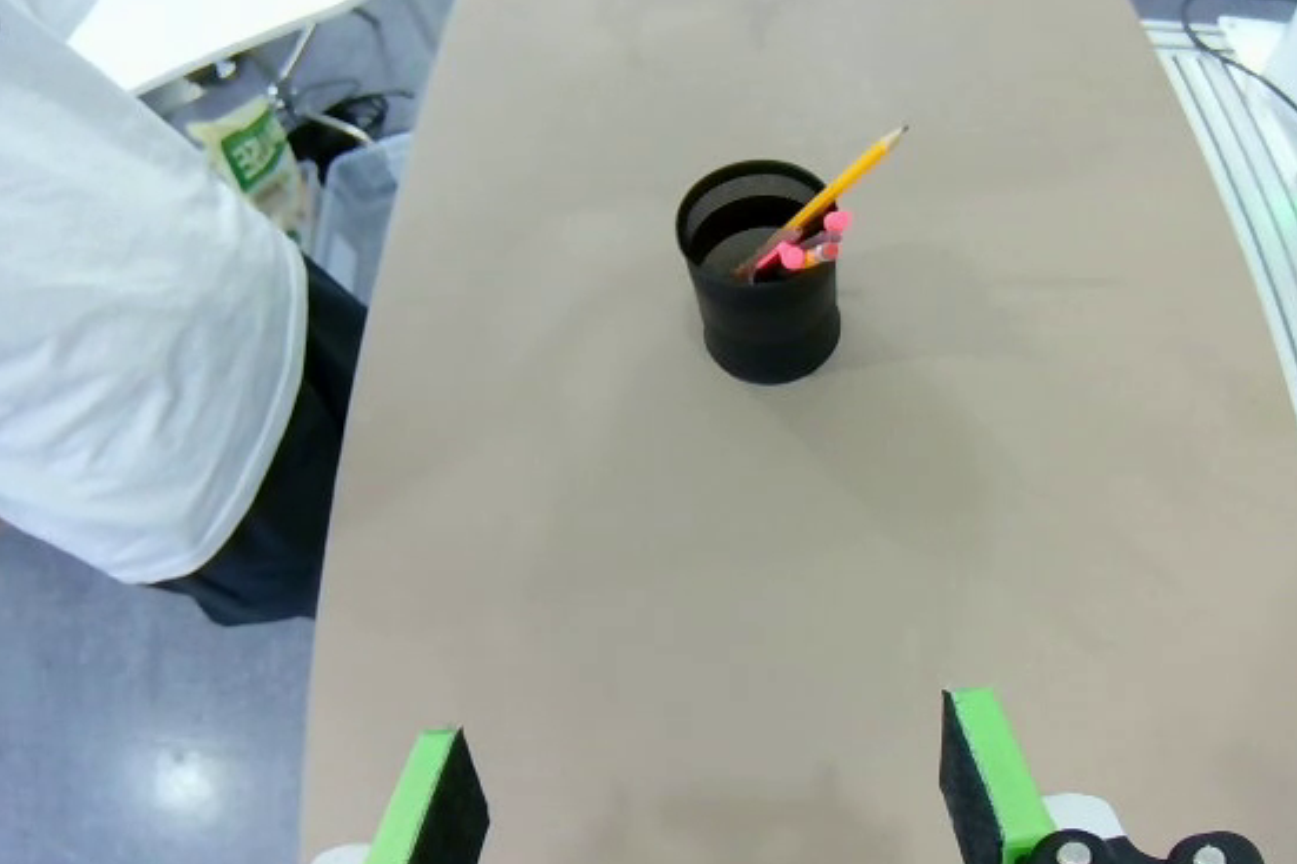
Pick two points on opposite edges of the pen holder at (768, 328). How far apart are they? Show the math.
Real size ≈ 12.5 cm
Opposite edges: (743, 164), (775, 383)
Size in pixels = √((775 - 743)² + (383 - 164)²) = 221 px
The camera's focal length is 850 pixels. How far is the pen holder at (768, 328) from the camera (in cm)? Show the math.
Distance from the camera = focal length × real size / size in pixels = 850 × 12.5 / 221 = 48.1 cm
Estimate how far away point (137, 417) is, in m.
0.555
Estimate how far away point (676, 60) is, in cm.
60.7
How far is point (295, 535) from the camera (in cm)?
76.9
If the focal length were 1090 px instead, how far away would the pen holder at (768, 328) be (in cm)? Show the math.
Distance from the camera = focal length × real size / size in pixels = 1090 × 12.5 / 221 = 61.7 cm
